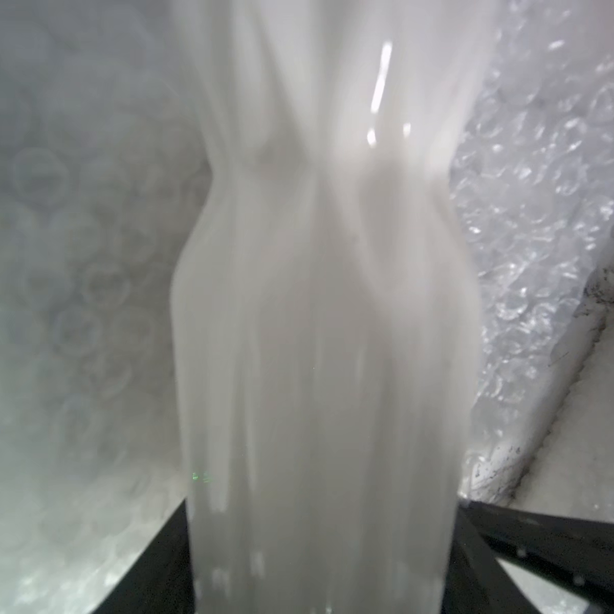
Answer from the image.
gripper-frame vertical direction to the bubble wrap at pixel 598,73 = Up.
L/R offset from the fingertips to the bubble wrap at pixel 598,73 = 13.1 centimeters to the right.
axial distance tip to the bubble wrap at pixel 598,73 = 11.7 centimeters.
